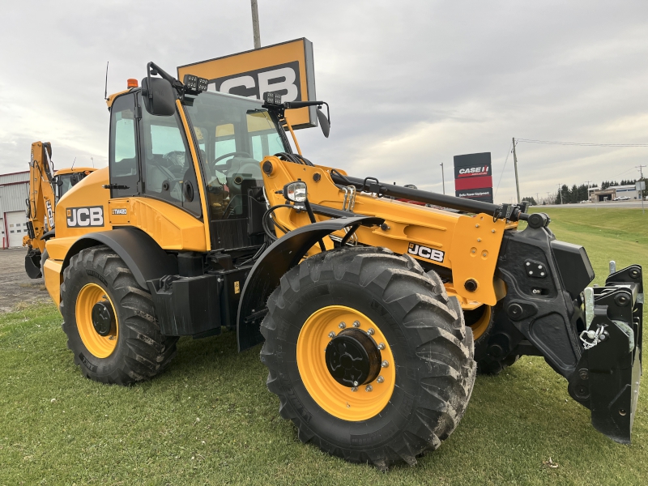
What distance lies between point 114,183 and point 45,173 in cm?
930

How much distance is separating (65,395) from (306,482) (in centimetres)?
267

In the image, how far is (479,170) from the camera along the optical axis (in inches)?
800

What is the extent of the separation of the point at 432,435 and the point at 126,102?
4.12 m

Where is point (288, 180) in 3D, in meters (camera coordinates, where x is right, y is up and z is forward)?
(-0.31, 0.54, 4.07)

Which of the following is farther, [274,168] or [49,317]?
[49,317]

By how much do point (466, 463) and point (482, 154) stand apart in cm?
1906

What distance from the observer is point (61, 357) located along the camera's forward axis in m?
5.39

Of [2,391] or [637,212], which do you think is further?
[637,212]

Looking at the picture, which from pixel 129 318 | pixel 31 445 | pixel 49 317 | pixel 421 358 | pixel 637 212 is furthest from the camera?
pixel 637 212

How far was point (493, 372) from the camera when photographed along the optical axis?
171 inches

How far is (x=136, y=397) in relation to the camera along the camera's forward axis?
415 cm

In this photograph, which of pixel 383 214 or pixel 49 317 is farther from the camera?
pixel 49 317

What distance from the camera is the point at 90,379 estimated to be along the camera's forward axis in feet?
15.2

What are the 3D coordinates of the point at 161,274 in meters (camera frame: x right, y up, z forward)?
(-1.50, -0.29, 4.34)

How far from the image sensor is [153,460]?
3.15 metres

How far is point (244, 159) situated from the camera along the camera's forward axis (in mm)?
4602

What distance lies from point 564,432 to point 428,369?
1415 millimetres

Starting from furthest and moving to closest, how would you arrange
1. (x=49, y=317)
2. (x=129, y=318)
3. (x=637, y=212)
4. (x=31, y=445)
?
(x=637, y=212) > (x=49, y=317) > (x=129, y=318) > (x=31, y=445)

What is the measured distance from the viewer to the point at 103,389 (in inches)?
172

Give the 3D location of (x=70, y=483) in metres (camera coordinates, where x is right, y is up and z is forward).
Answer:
(-1.57, -1.50, 2.92)

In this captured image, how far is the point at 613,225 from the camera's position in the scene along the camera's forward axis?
34656 mm

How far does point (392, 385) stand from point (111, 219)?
3.41m
